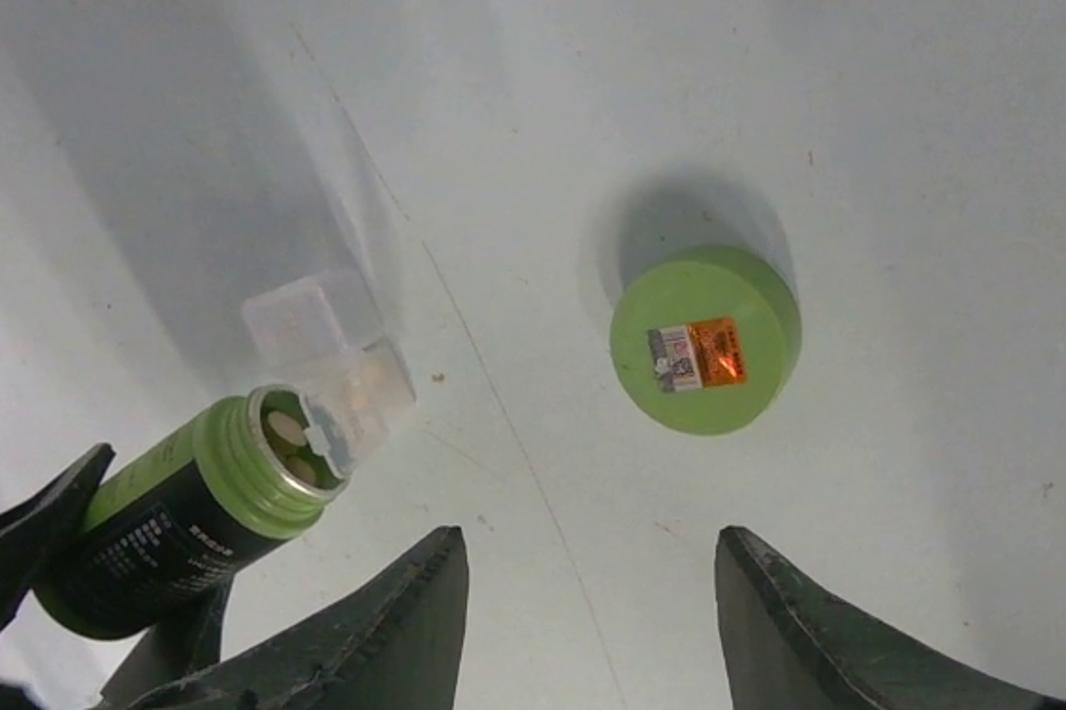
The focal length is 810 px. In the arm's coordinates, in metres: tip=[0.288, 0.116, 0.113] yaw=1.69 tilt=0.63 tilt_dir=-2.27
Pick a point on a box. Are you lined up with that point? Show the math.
Box: at (300, 313)
Spot straight below the gripper: (729, 396)
Error right in the image: about -0.145 m
Error up in the image: about 0.005 m
Image right, in the arm's axes = (cos(yaw), sin(yaw)) = (cos(1.69), sin(1.69)) = (-0.119, 0.993)
Image up, in the arm's axes = (-sin(yaw), cos(yaw)) = (-0.993, -0.119)
Move = error right * image right + error up * image up = -0.145 * (-0.119, 0.993) + 0.005 * (-0.993, -0.119) = (0.012, -0.145) m
Target = tip + move = (0.288, 0.116) + (0.012, -0.145) = (0.300, -0.029) m
Length of the move = sqrt(0.012^2 + (-0.145)^2) = 0.145 m
Lined up (within 0.02 m)? 0.145 >= 0.02, so no
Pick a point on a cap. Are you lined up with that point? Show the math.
Cap: at (703, 345)
Spot straight below the gripper: (729, 396)
Error right in the image: about -0.008 m
Error up in the image: about 0.013 m
Image right, in the arm's axes = (cos(yaw), sin(yaw)) = (cos(1.69), sin(1.69)) = (-0.119, 0.993)
Image up, in the arm's axes = (-sin(yaw), cos(yaw)) = (-0.993, -0.119)
Move = error right * image right + error up * image up = -0.008 * (-0.119, 0.993) + 0.013 * (-0.993, -0.119) = (-0.012, -0.009) m
Target = tip + move = (0.288, 0.116) + (-0.012, -0.009) = (0.276, 0.107) m
Length of the move = sqrt((-0.012)^2 + (-0.009)^2) = 0.015 m
Lined up (within 0.02 m)? 0.015 < 0.02, so yes
